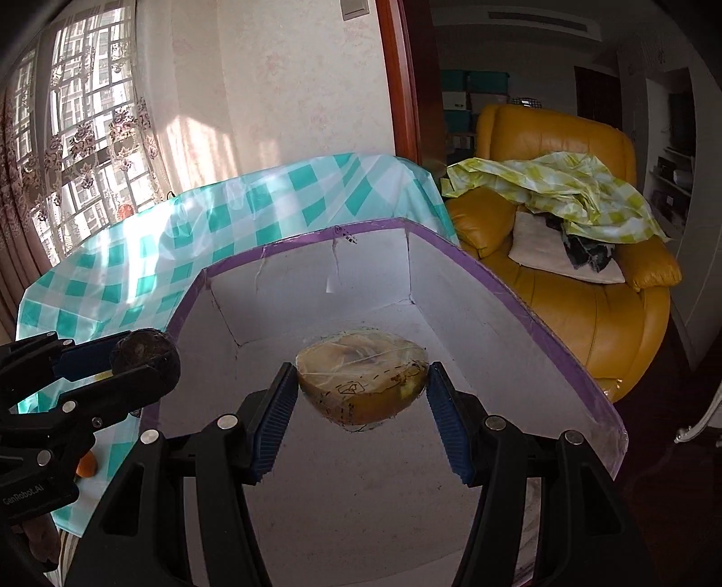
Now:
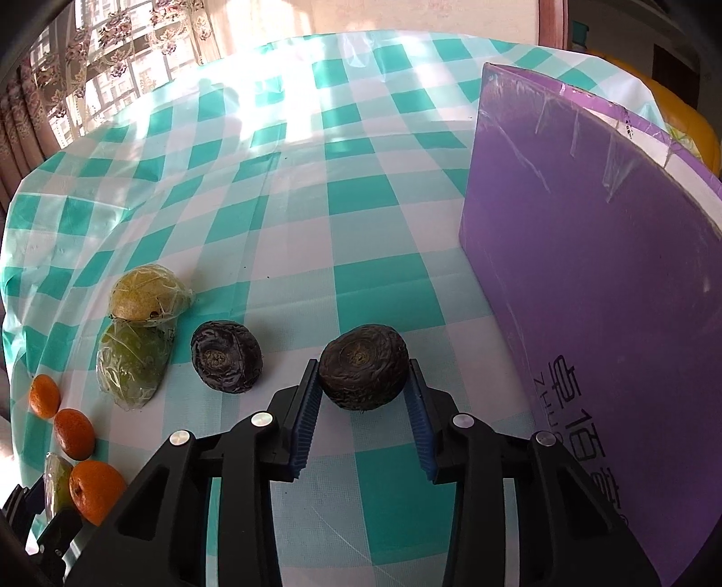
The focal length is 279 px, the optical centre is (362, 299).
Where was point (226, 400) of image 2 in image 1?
[137, 421]
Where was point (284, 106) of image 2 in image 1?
[192, 248]
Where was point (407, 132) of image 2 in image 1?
hidden
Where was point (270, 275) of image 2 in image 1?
hidden
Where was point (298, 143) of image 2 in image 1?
hidden
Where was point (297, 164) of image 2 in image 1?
hidden
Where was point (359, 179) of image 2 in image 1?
hidden
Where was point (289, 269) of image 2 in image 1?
hidden
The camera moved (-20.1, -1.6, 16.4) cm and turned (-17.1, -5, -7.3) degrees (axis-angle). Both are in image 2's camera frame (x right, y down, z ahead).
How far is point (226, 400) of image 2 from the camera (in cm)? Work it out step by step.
Match in image 1: (137, 421)
Lens distortion: too large to triangulate
Estimated depth ≈ 12.8 cm
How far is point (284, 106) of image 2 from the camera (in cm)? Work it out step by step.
Match in image 1: (192, 248)
Lens distortion: too large to triangulate
Estimated depth ≈ 37.4 cm
